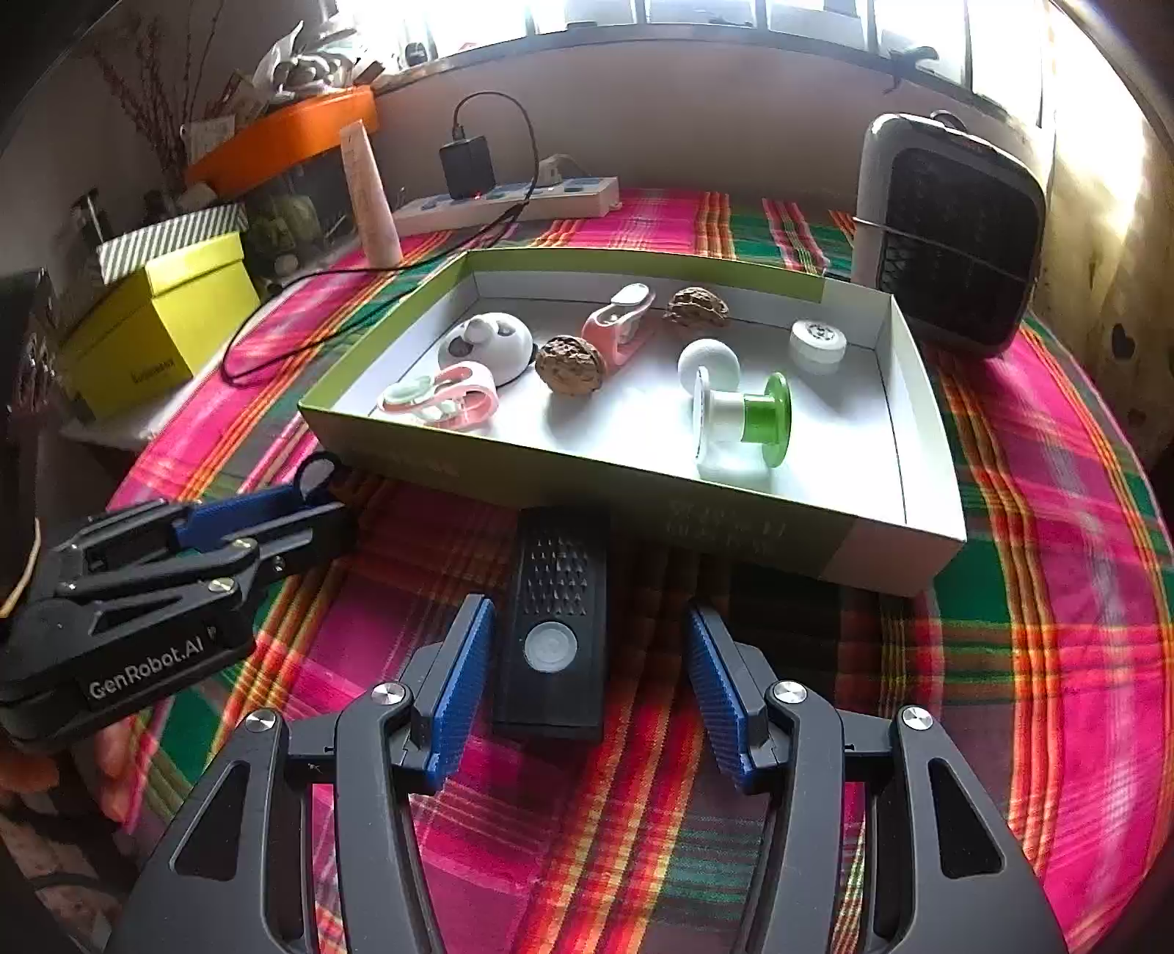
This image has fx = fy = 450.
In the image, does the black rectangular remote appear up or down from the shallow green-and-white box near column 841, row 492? down
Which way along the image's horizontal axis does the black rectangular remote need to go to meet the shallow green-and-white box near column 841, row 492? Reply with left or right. right
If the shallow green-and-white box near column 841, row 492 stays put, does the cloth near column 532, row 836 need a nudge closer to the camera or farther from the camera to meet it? farther
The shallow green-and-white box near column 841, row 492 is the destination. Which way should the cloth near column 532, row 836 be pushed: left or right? right
